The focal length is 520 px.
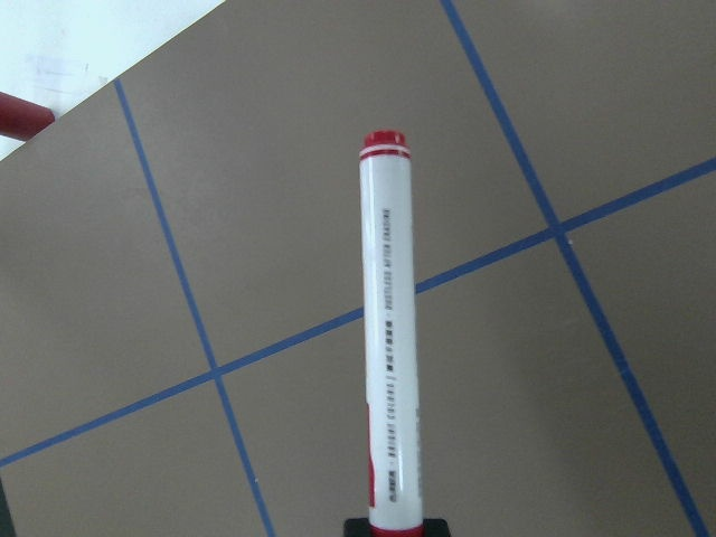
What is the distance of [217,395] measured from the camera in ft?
1.959

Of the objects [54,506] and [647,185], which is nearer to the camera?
[647,185]

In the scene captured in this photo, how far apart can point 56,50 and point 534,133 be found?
0.879 meters

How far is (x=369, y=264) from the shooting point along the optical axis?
159 mm

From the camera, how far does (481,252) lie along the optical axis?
1.632ft

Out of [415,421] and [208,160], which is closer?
[415,421]

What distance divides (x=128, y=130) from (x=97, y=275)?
0.188 metres

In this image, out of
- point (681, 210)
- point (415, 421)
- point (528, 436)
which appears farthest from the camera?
point (528, 436)

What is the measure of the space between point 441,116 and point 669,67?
7.86 inches

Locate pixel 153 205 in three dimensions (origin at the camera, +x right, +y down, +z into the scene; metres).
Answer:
(-0.249, -0.080, 0.634)

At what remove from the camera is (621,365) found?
1.490 ft

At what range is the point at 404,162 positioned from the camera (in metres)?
0.162

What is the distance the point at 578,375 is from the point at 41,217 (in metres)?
0.686

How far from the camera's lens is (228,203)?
59.6cm

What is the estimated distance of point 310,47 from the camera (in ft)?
1.854

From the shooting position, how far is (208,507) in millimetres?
599

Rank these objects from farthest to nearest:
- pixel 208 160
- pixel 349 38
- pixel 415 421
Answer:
pixel 208 160 → pixel 349 38 → pixel 415 421

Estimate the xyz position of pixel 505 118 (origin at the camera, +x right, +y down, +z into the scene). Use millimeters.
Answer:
(140, -145, 493)

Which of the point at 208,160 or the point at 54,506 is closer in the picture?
the point at 208,160

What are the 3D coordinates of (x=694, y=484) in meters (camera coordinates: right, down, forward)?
(0.282, 0.180, 0.433)

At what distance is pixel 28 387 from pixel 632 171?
0.770 meters

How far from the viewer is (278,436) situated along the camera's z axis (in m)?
0.570

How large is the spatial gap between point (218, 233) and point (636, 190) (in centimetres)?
43.1
